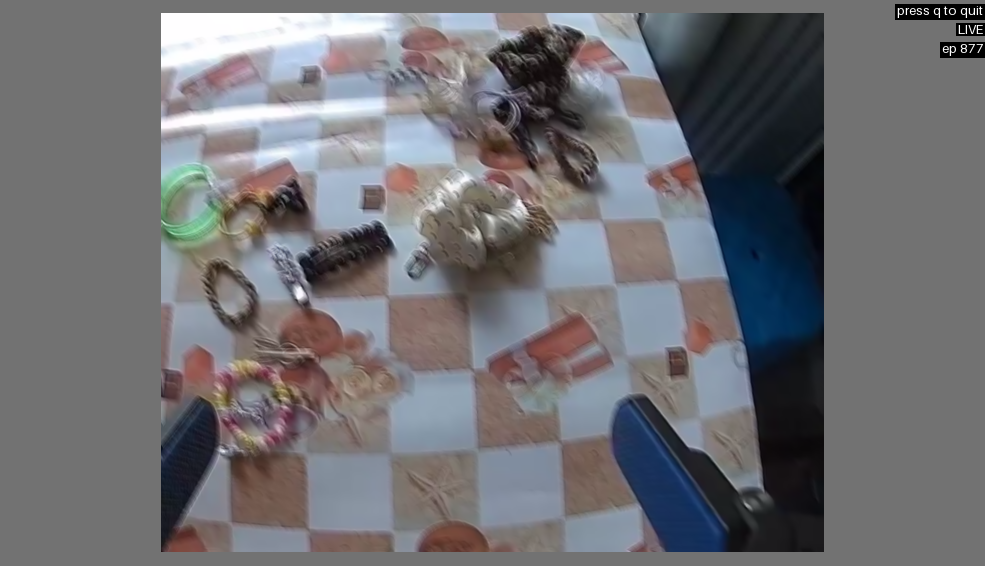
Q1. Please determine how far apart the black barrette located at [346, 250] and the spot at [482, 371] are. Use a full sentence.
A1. Between the black barrette located at [346, 250] and the spot at [482, 371], the distance is 6.0 inches.

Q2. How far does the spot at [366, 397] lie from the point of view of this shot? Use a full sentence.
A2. Looking through the camera, the spot at [366, 397] is about 13.6 inches away.

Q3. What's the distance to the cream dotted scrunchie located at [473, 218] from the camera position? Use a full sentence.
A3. In this image, the depth of the cream dotted scrunchie located at [473, 218] is roughly 15.1 inches.

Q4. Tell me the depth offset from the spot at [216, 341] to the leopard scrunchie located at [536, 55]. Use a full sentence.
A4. The difference in camera distance, the leopard scrunchie located at [536, 55] minus the spot at [216, 341], is 4.0 inches.

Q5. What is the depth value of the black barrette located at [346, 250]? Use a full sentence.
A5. The black barrette located at [346, 250] is at a depth of 15.0 inches.

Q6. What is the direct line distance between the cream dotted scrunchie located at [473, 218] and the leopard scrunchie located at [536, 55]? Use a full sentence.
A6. The straight-line distance between the cream dotted scrunchie located at [473, 218] and the leopard scrunchie located at [536, 55] is 8.0 inches.

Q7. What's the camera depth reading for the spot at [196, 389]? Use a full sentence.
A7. Looking through the camera, the spot at [196, 389] is about 12.8 inches away.

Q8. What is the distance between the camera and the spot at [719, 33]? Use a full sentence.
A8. Seen from the camera, the spot at [719, 33] lies at a depth of 18.3 inches.

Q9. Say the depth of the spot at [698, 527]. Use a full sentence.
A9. In this image, the depth of the spot at [698, 527] is roughly 3.0 inches.

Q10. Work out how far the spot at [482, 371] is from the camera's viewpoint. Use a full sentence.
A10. Relative to the camera, the spot at [482, 371] sits at a depth of 14.4 inches.

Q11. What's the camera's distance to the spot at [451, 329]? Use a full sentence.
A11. Judging by eye, the spot at [451, 329] is 14.8 inches from the camera.

